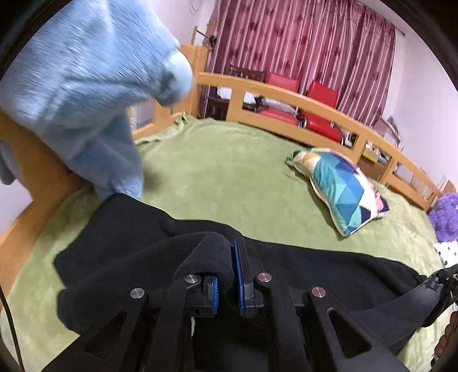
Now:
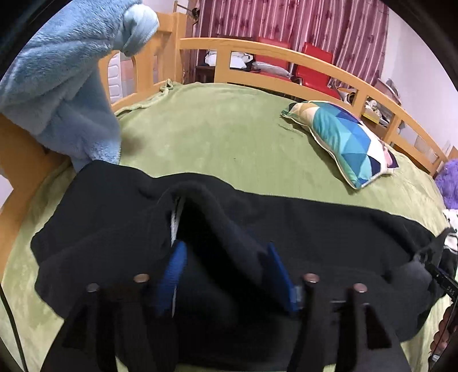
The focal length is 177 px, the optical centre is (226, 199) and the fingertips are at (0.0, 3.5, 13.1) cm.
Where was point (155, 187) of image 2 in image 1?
[178, 228]
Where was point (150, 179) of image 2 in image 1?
[173, 220]
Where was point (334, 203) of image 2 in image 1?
[324, 250]
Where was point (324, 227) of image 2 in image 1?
[313, 270]
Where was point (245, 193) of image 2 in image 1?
[251, 240]
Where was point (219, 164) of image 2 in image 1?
[230, 208]
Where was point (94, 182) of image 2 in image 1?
[121, 215]
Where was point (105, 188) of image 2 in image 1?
[132, 223]
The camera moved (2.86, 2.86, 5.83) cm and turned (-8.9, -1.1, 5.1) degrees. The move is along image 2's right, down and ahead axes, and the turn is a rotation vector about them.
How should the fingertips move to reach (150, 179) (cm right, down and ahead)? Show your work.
In image 1: (173, 220)
Lens distortion: too large to triangulate
Depth ≈ 25.3 cm
Right of the camera ≈ -11.7 cm
Down from the camera ≈ -3.0 cm
From the fingertips = (right, down, depth) - fingertips = (-11.7, -3.0, 25.3) - (0.0, 3.5, 13.1) = (-11.7, -6.5, 12.2) cm
Would closing now pinch that exact spot? no
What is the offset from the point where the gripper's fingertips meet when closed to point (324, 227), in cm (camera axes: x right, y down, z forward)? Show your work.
In image 1: (313, 270)
Lens distortion: too large to triangulate
Depth ≈ 23.6 cm
Right of the camera ≈ 14.8 cm
Down from the camera ≈ 4.3 cm
From the fingertips = (right, down, depth) - fingertips = (14.8, 4.3, 23.6) - (0.0, 3.5, 13.1) = (14.8, 0.8, 10.5) cm
Would closing now pinch that exact spot? no
